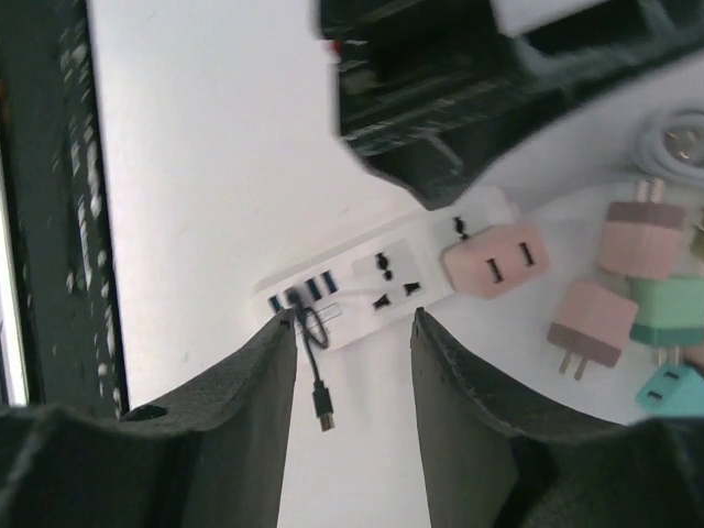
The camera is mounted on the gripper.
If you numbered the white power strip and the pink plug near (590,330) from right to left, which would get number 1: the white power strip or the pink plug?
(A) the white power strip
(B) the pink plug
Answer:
(B)
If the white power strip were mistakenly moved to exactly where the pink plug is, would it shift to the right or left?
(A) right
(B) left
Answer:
(A)
